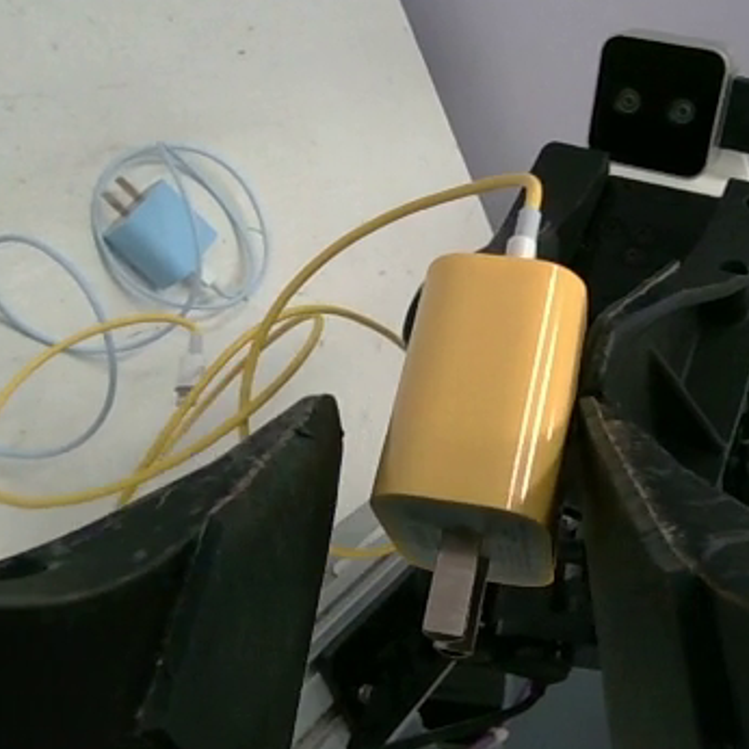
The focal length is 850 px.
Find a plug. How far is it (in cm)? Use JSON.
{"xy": [159, 237], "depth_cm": 44.4}
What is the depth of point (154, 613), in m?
0.070
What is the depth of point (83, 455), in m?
0.415
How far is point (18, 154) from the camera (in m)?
0.422
